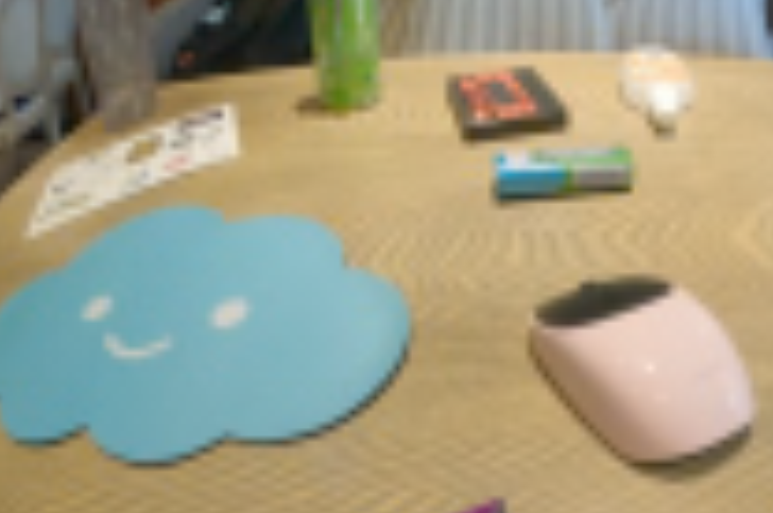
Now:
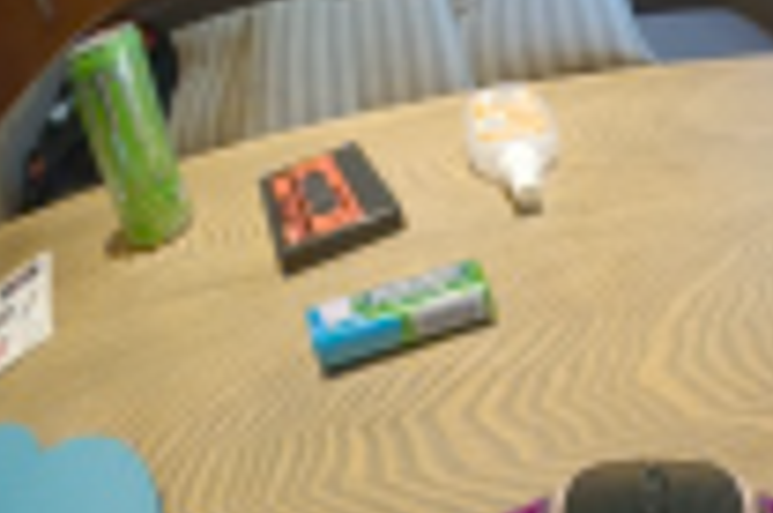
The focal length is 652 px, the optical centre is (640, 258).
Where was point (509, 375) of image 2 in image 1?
[637, 221]
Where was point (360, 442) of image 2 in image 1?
[520, 241]
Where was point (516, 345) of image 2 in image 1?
[644, 206]
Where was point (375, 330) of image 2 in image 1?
[544, 174]
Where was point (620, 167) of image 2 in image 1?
[739, 120]
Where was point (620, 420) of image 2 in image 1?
[712, 257]
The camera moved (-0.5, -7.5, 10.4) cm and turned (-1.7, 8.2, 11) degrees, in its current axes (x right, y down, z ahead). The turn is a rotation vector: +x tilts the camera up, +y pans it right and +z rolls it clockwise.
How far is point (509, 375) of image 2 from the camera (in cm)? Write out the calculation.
In image 1: (637, 221)
Lens distortion: small
Corrected for the turn = (637, 221) rotated by (1.7, -8.2, -11) degrees = (534, 211)
Disparity in y = 211 - 375 = -164 px
Pixels from centre = 211 - 258 = -47 px
Depth = (focal length * move down - pixels from centre * move ahead) / disparity = (652 * (-7.5) - (-47) * 10.4) / (-164) = (-4890 - (-488.8)) / (-164) = -4401.2 / (-164) = 26.8 cm
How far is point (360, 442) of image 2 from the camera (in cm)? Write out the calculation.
In image 1: (520, 241)
Lens distortion: too large to triangulate
Depth by eye: about 23.2 cm
